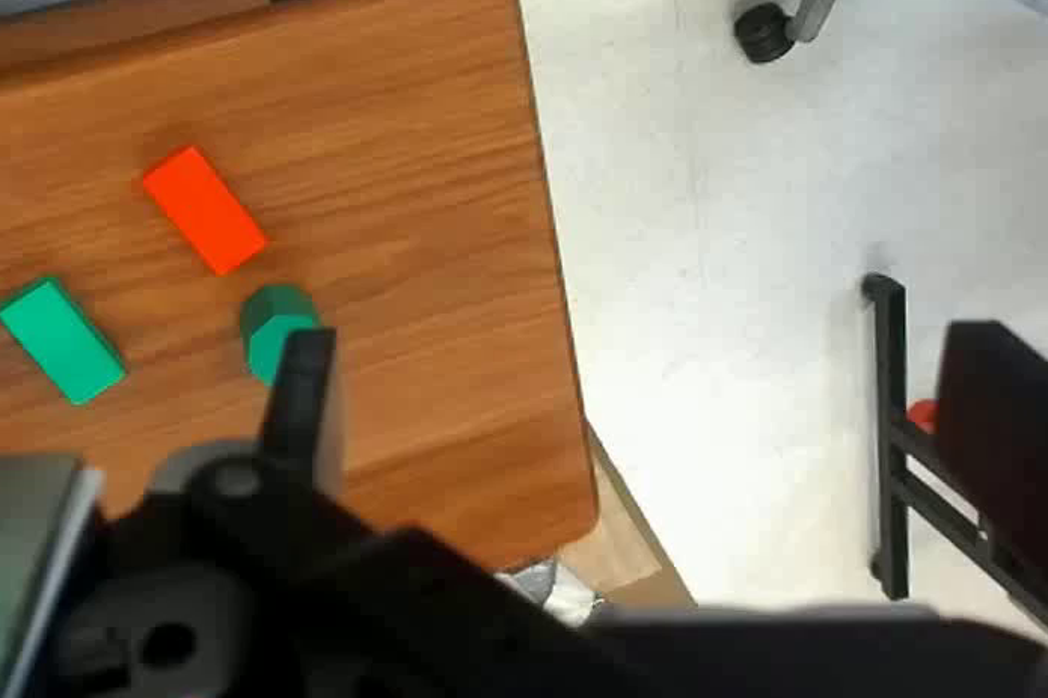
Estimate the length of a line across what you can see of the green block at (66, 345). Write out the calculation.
Physical span ≈ 6.1 cm
Edge pixels: (20, 291), (104, 390)
Span in the image = sqrt((104 - 20)^2 + (390 - 291)^2) = 130 px
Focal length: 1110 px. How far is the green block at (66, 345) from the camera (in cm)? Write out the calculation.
Distance from the camera = focal length * physical span / span in the image = 1110 * 6.1 / 130 = 52.1 cm
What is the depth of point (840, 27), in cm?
137.7
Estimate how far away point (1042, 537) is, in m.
0.13
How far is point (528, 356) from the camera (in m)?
0.60
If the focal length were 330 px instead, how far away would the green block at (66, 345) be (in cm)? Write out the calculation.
Distance from the camera = focal length * physical span / span in the image = 330 * 6.1 / 130 = 15.5 cm
